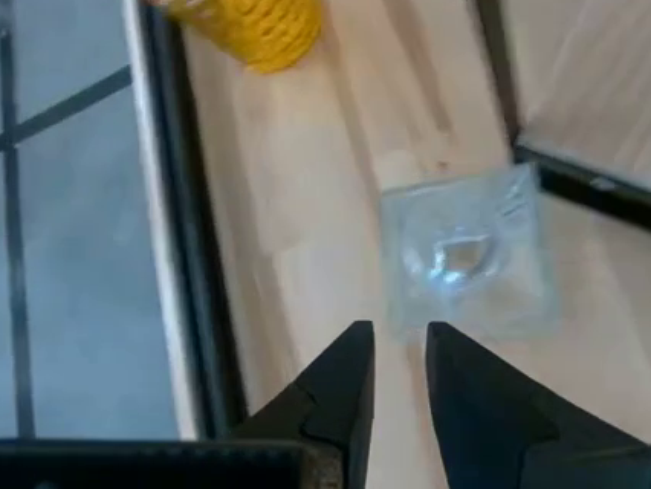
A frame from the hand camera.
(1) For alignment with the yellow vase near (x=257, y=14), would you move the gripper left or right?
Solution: Left, as far as I can tell.
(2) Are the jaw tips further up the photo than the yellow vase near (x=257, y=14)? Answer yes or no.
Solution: No.
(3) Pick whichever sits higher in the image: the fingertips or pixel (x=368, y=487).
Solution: In the image, the fingertips appear higher than pixel (x=368, y=487).
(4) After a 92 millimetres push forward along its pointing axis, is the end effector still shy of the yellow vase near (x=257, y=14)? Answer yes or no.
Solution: yes
